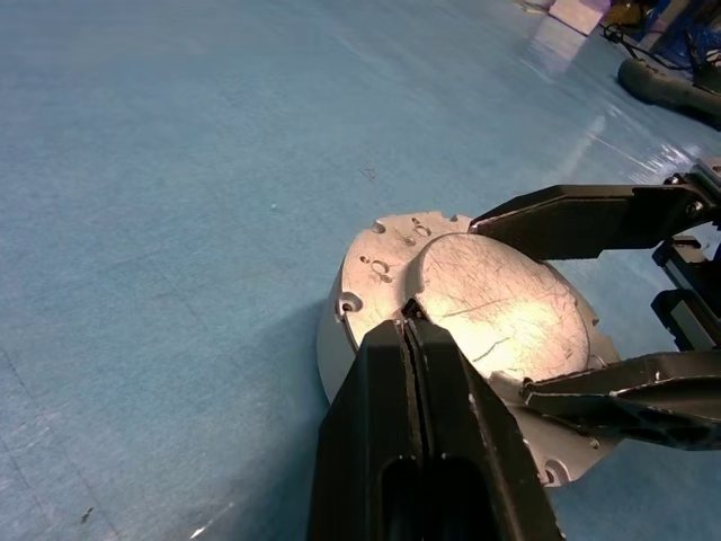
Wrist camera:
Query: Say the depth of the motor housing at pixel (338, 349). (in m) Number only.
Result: 0.113
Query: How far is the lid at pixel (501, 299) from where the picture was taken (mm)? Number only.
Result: 128
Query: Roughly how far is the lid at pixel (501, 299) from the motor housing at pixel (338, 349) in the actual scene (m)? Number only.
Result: 0.051
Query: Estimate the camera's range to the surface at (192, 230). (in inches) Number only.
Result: 6.3
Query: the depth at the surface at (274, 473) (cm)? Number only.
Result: 11.7
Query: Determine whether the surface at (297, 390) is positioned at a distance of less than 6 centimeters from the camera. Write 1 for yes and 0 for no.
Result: 0
